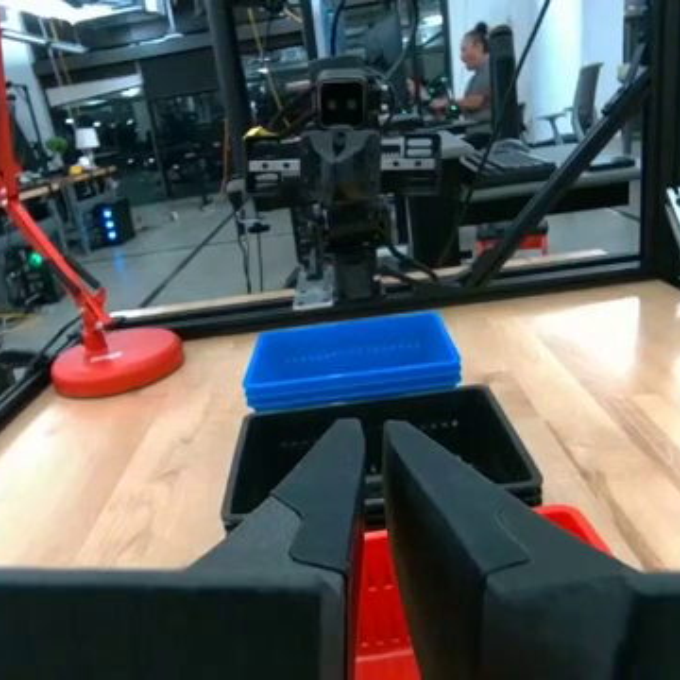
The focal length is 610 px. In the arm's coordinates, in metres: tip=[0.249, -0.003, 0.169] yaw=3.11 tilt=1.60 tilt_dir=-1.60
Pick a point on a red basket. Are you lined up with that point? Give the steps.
Red basket: at (386, 629)
Going straight down, the gripper lands: below the picture
Offset right in the picture ≈ -0.002 m
Offset up in the picture ≈ 0.112 m
Picture right, in the arm's axes = (cos(yaw), sin(yaw)) = (cos(3.11), sin(3.11)) = (-1.000, 0.032)
Picture up, in the arm's axes = (-sin(yaw), cos(yaw)) = (-0.032, -1.000)
Move = offset right * picture right + offset up * picture up = -0.002 * (-1.000, 0.032) + 0.112 * (-0.032, -1.000) = (-0.002, -0.112) m
Target = tip + move = (0.249, -0.003) + (-0.002, -0.112) = (0.247, -0.115) m
Distance to move = sqrt((-0.002)^2 + (-0.112)^2) = 0.112 m
Lined up (within 0.02 m)? 0.112 >= 0.02, so no
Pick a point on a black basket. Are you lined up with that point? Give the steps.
Black basket: at (456, 414)
Going straight down, the gripper lands: below the picture
Offset right in the picture ≈ 0.061 m
Offset up in the picture ≈ 0.255 m
Picture right, in the arm's axes = (cos(yaw), sin(yaw)) = (cos(3.11), sin(3.11)) = (-1.000, 0.032)
Picture up, in the arm's axes = (-sin(yaw), cos(yaw)) = (-0.032, -1.000)
Move = offset right * picture right + offset up * picture up = 0.061 * (-1.000, 0.032) + 0.255 * (-0.032, -1.000) = (-0.069, -0.253) m
Target = tip + move = (0.249, -0.003) + (-0.069, -0.253) = (0.180, -0.256) m
Distance to move = sqrt((-0.069)^2 + (-0.253)^2) = 0.262 m
Lined up (within 0.02 m)? 0.262 >= 0.02, so no
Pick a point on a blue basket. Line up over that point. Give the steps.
Blue basket: at (301, 361)
Going straight down, the gripper lands: below the picture
Offset right in the picture ≈ -0.041 m
Offset up in the picture ≈ 0.395 m
Picture right, in the arm's axes = (cos(yaw), sin(yaw)) = (cos(3.11), sin(3.11)) = (-1.000, 0.032)
Picture up, in the arm's axes = (-sin(yaw), cos(yaw)) = (-0.032, -1.000)
Move = offset right * picture right + offset up * picture up = -0.041 * (-1.000, 0.032) + 0.395 * (-0.032, -1.000) = (0.028, -0.396) m
Target = tip + move = (0.249, -0.003) + (0.028, -0.396) = (0.277, -0.399) m
Distance to move = sqrt(0.028^2 + (-0.396)^2) = 0.397 m
Lined up before moving (within 0.02 m)? 0.397 >= 0.02, so no
